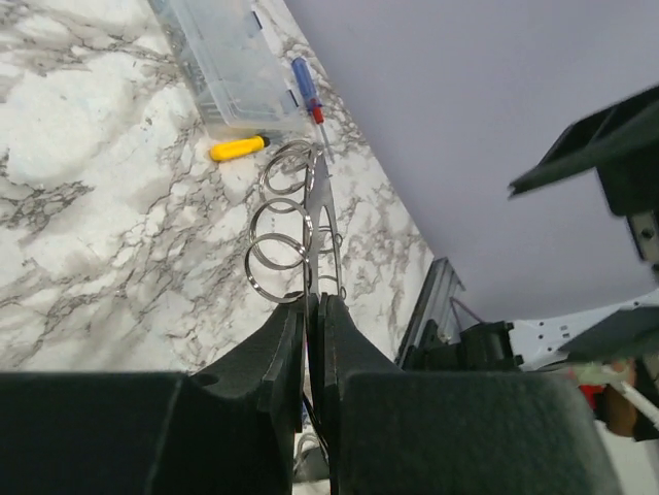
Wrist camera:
The spot at x=602, y=352 or the spot at x=368, y=260, which one's closer? Tell me briefly. -> Going with the spot at x=602, y=352.
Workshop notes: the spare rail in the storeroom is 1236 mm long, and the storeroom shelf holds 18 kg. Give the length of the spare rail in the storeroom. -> The spare rail is 1236 mm long.
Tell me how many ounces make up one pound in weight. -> 16 ounces
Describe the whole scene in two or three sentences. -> A black gripper is over a white and grey marble-patterned surface, in line with some shiny metal tools that have ring handles. A clear plastic case, a small yellow-handled item and a blue and red screwdriver lie farther up the surface. To the right are a plain greyish area and blurry dark equipment.
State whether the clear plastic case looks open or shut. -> The clear plastic case looks shut.
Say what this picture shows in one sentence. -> It shows a black gripper above a marble-patterned surface with ring-handled metal tools, a screwdriver and a clear plastic case.
i need the depth for the blue screwdriver at x=308, y=88
Give it in inches. Tell me briefly. -> About 25.6 inches.
